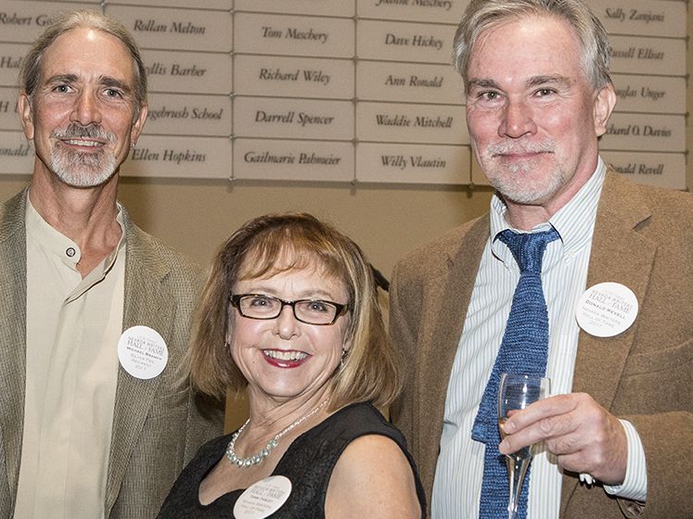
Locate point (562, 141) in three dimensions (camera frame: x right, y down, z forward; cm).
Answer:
(47, -26, 219)

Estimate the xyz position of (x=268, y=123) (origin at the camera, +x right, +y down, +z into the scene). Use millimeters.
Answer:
(-440, -766, 5610)

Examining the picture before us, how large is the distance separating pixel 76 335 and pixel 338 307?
2.62 ft

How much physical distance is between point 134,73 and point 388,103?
3.24 meters

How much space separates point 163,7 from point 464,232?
3.38 metres

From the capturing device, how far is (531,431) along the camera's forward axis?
1.79 metres

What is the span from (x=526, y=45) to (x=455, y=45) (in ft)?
0.80

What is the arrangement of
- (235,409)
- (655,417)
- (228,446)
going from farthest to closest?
(235,409)
(228,446)
(655,417)

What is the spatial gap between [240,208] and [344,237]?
3.49m

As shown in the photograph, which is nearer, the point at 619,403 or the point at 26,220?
the point at 619,403

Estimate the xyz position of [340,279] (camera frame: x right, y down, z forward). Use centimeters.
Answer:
(-1, 4, 215)

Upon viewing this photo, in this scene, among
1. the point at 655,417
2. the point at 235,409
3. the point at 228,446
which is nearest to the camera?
the point at 655,417

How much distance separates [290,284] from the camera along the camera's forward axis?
2138 mm

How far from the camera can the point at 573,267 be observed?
222 centimetres

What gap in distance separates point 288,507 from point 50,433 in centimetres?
86

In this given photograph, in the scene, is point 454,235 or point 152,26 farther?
point 152,26

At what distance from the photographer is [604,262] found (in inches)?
84.7

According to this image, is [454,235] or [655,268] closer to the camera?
[655,268]

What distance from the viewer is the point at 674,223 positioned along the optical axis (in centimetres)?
217

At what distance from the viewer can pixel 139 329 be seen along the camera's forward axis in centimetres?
256

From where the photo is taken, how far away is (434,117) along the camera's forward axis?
5.87 m

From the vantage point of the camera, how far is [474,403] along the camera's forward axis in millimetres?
2242

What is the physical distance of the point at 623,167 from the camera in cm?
618
